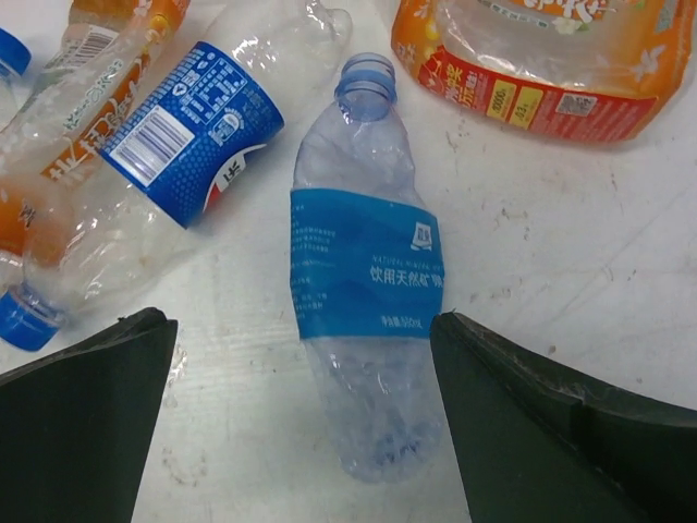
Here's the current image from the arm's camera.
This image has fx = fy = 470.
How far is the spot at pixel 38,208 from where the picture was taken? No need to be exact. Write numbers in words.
twenty-two centimetres
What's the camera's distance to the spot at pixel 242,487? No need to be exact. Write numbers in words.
twenty-three centimetres
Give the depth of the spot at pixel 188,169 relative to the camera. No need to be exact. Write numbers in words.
twenty-two centimetres
